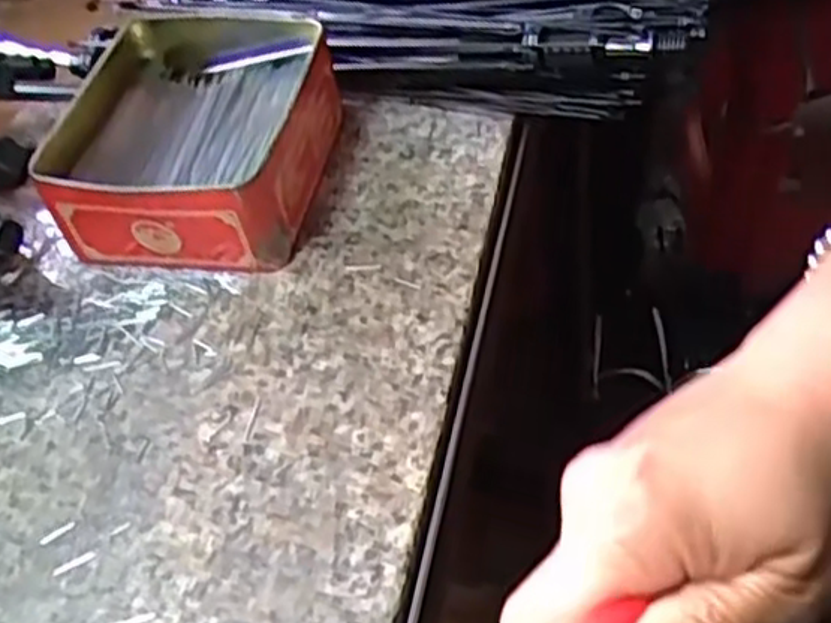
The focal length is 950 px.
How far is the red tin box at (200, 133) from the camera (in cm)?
42.1
